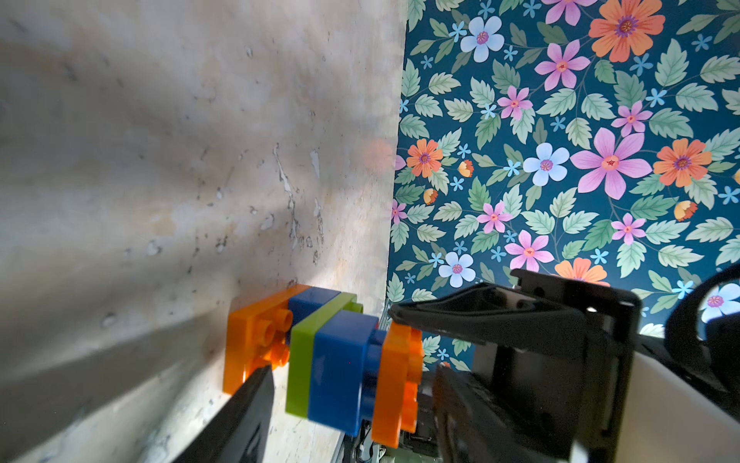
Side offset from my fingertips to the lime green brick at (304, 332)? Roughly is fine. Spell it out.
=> Two centimetres to the left
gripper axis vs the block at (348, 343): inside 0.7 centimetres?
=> No
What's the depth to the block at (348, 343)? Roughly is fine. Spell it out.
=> Nine centimetres
